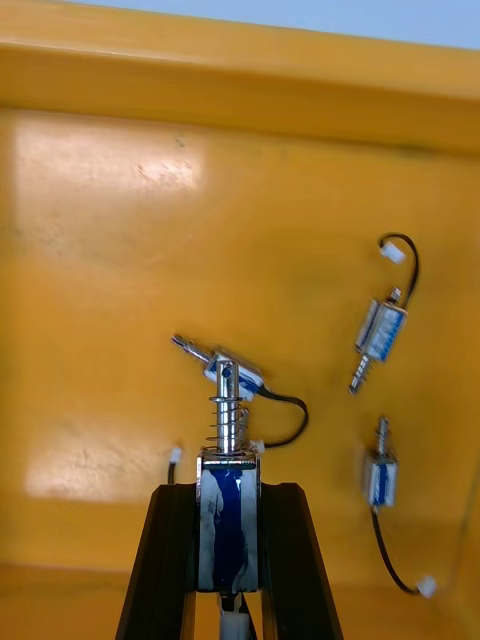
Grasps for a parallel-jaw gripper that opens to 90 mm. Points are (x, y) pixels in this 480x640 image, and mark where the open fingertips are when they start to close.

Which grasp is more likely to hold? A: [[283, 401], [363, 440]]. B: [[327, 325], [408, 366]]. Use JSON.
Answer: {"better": "B", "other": "misses"}

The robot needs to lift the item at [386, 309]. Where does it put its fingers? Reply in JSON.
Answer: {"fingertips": [[339, 338], [396, 354]]}

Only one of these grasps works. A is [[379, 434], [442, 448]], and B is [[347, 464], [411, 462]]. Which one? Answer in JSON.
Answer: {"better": "B", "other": "finger_hits_object"}

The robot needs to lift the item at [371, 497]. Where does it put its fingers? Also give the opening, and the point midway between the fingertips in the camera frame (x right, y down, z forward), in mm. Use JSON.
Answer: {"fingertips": [[347, 450], [411, 461]], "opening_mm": 40, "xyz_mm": [88, 86, 230]}

